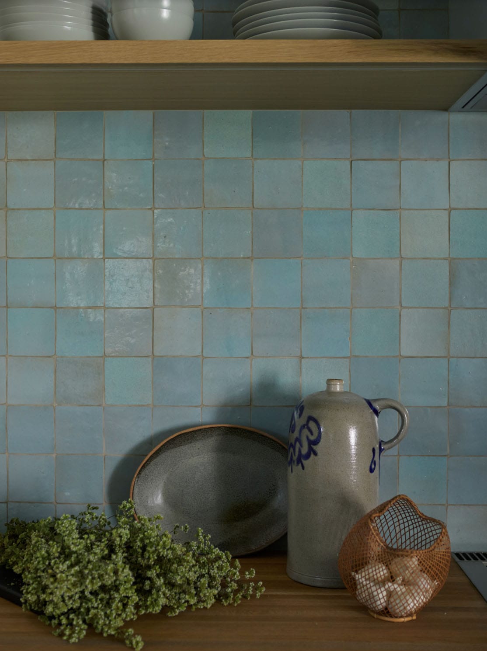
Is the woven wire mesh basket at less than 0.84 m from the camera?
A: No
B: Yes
A: No
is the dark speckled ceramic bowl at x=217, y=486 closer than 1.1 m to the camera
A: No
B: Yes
A: No
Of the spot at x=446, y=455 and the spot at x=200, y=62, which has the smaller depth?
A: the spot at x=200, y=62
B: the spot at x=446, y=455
A: the spot at x=200, y=62
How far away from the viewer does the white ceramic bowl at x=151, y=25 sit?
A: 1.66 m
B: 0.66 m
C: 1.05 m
A: 1.66 m
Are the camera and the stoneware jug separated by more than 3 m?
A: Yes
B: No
B: No
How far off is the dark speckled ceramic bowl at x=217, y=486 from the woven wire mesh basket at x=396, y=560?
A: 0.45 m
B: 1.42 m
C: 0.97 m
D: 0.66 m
A: 0.45 m
